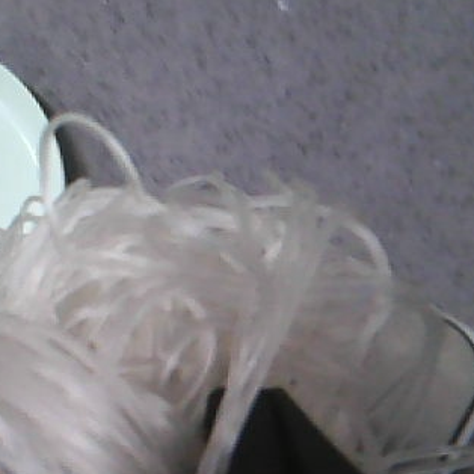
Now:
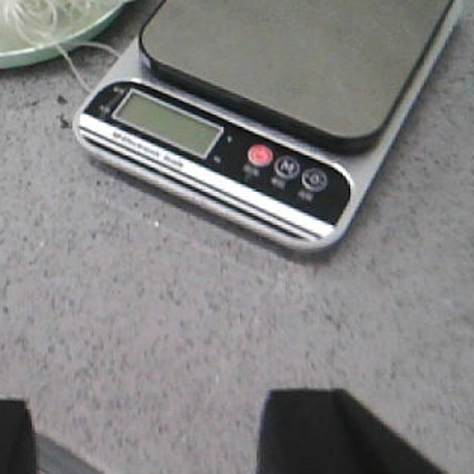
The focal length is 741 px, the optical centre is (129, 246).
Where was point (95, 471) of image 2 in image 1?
out of view
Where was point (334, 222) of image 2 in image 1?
out of view
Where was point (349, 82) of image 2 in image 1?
out of view
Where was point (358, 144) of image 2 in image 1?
out of view
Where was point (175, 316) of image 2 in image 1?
out of view
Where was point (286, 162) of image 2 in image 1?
out of view
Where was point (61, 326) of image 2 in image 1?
out of view
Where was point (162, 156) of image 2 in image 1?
out of view
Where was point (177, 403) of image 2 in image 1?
out of view
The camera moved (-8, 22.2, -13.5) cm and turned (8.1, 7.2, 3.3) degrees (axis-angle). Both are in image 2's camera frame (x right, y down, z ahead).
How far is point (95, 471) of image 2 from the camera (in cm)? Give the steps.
In image 1: out of view, so can't triangulate
Depth by eye ≈ 31.8 cm
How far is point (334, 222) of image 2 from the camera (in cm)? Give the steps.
In image 1: out of view, so can't triangulate
Depth by eye ≈ 35.0 cm
